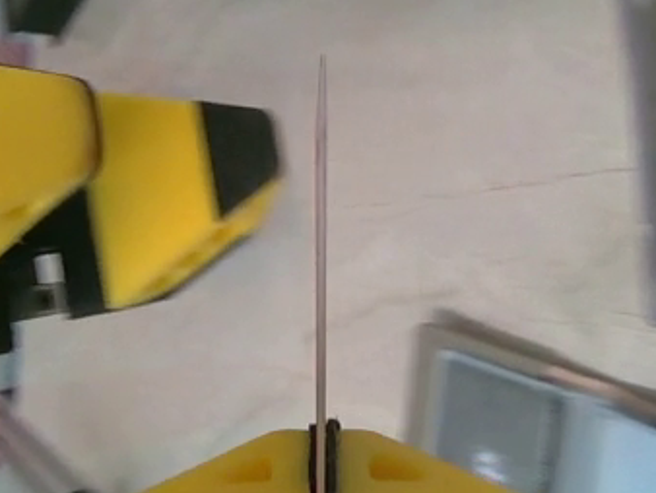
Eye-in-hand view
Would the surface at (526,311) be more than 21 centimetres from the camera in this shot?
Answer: yes
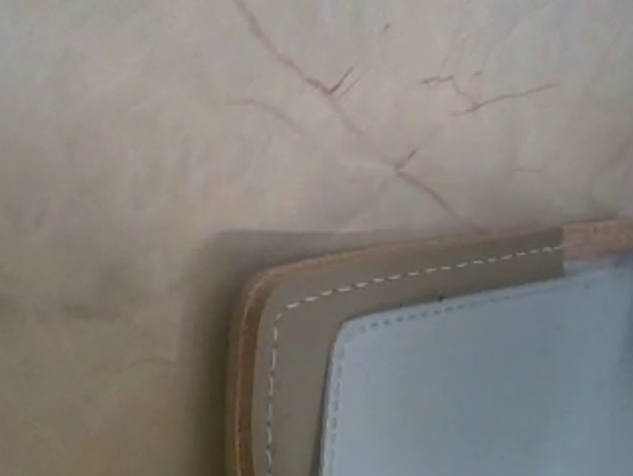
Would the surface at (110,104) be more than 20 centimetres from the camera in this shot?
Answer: no
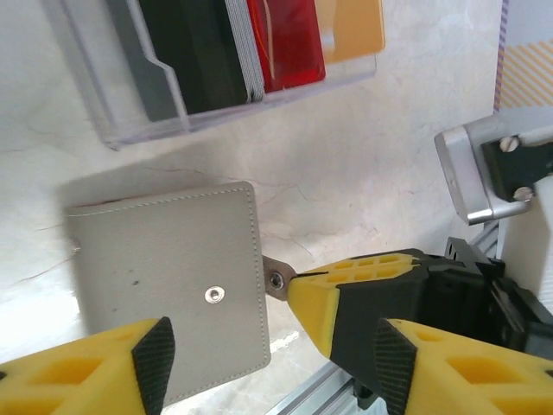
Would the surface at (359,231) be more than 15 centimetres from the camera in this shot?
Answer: yes
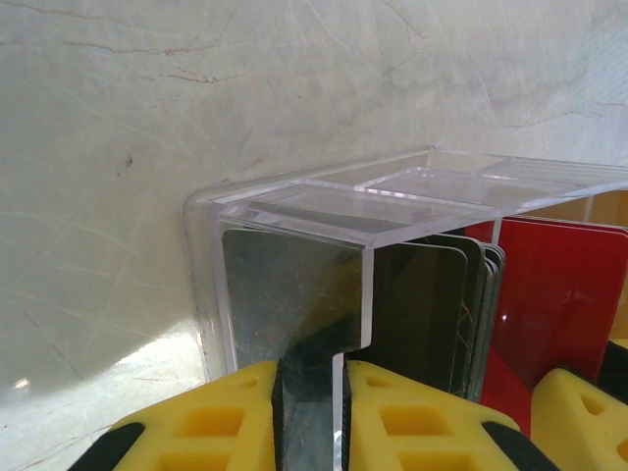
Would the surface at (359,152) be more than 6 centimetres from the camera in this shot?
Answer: yes
